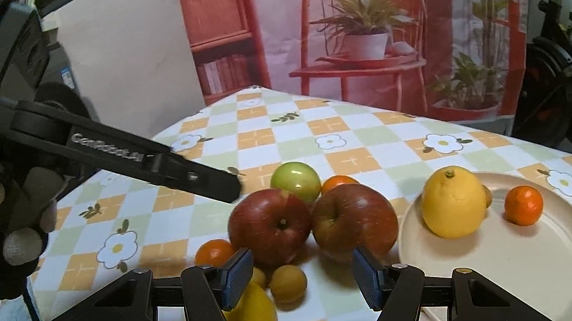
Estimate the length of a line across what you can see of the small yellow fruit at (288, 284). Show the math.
Physical size ≈ 2.7 cm
Endpoints: (280, 267), (297, 301)
Apparent size = √((297 - 280)² + (301 - 267)²) = 38 px
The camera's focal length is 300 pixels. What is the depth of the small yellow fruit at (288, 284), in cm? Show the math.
Depth = focal length · physical size / apparent size = 300 · 2.7 / 38 = 21.3 cm
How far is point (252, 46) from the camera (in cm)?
78.3
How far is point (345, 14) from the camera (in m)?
0.763
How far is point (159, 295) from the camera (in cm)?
8.3
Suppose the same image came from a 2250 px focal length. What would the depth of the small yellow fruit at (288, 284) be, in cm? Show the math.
Depth = focal length · physical size / apparent size = 2250 · 2.7 / 38 = 159.9 cm
